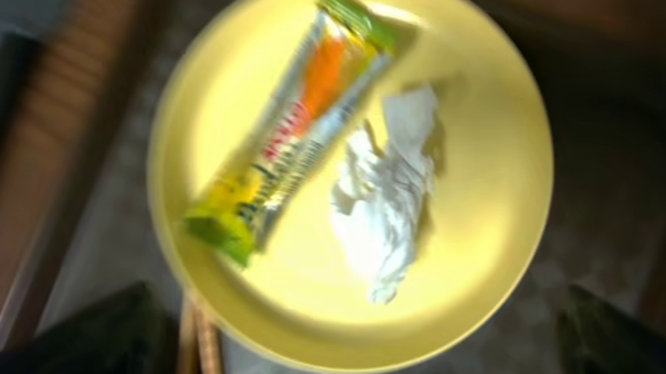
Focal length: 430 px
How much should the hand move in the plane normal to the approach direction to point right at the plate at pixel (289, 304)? The alignment correction needed for the plate at pixel (289, 304) in gripper coordinates is 3.0 centimeters left and 7.8 centimeters down.
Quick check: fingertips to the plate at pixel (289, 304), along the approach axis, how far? In the gripper's forward direction, the gap from the tips to the plate measures 9.0 centimeters.
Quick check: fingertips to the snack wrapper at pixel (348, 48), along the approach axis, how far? In the gripper's forward direction, the gap from the tips to the snack wrapper at pixel (348, 48) measures 13.8 centimeters.
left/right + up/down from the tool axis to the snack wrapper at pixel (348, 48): Aiming the tool tip at the snack wrapper at pixel (348, 48) without moving forward requires 0.2 centimeters left and 3.6 centimeters up.
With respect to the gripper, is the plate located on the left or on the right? Compared with the jaws, the plate is off to the left.
